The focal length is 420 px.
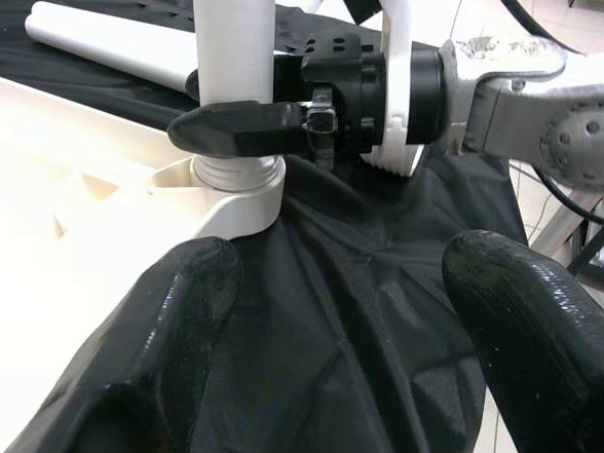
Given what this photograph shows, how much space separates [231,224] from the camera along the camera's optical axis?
0.22 metres

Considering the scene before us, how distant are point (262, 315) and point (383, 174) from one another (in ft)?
0.45

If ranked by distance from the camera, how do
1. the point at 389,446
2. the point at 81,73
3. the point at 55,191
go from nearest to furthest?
the point at 389,446 < the point at 55,191 < the point at 81,73

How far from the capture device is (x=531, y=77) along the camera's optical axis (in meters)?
0.18

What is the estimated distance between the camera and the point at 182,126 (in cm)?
19.9

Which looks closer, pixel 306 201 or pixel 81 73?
pixel 306 201

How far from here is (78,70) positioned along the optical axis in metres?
0.34

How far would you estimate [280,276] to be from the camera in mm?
217

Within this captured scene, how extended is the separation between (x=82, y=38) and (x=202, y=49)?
0.21 m

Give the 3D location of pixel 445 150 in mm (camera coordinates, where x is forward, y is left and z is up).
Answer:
(211, -72, 38)

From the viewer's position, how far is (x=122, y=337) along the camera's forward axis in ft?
0.20

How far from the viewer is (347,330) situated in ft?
0.65

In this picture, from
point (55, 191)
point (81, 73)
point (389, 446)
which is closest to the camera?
point (389, 446)

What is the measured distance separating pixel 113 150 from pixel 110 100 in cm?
8.6

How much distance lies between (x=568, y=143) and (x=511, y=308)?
0.14m

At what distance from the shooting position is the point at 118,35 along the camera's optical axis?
34.2cm

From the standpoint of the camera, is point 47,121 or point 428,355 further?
point 47,121

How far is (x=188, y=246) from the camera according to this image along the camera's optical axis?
0.286ft

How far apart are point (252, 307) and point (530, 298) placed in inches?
5.90

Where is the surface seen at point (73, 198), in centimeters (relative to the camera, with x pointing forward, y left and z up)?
(22.1, 11.9, 1.4)

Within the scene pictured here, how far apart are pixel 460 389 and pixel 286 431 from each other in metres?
0.08

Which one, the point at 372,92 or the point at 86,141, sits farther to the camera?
the point at 86,141

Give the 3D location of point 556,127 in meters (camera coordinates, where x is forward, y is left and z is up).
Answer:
(0.182, -0.111, 0.043)
